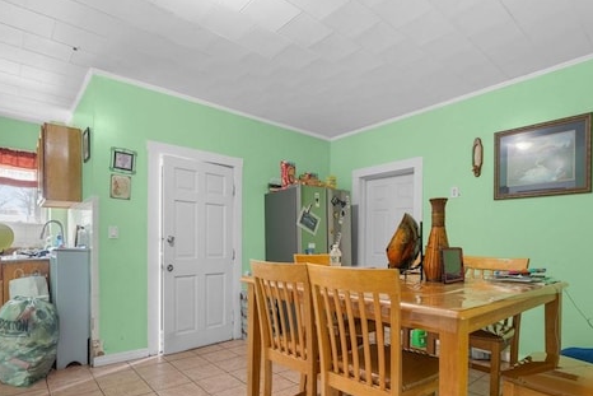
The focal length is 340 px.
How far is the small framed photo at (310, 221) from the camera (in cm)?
388.4
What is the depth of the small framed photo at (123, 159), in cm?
309.4
